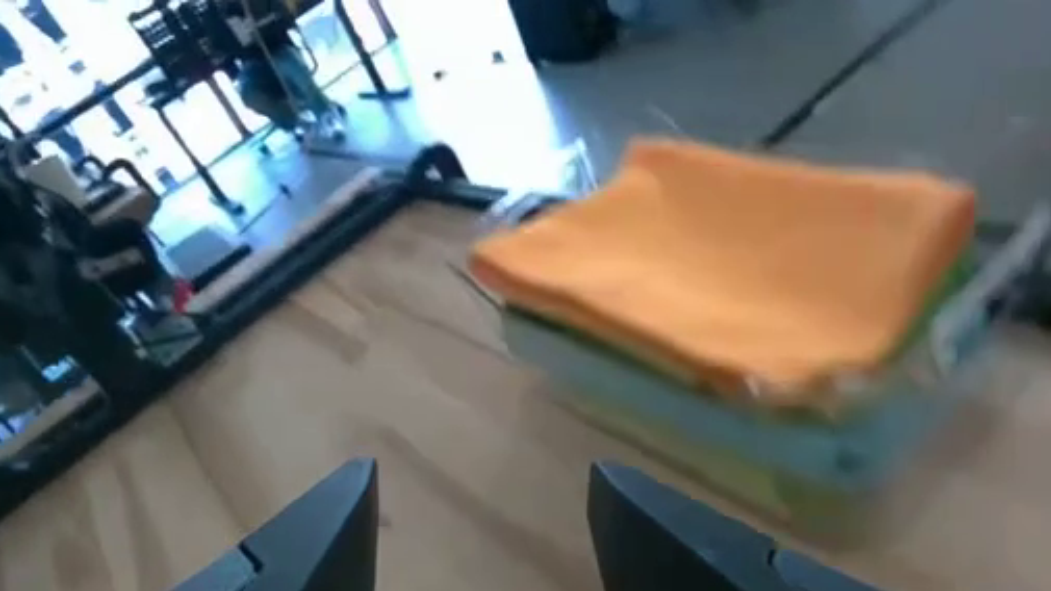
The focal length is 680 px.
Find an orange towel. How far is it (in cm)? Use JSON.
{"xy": [744, 267], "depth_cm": 33.1}
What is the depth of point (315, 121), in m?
3.782
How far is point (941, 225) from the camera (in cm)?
26.8
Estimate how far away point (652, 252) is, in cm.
36.4
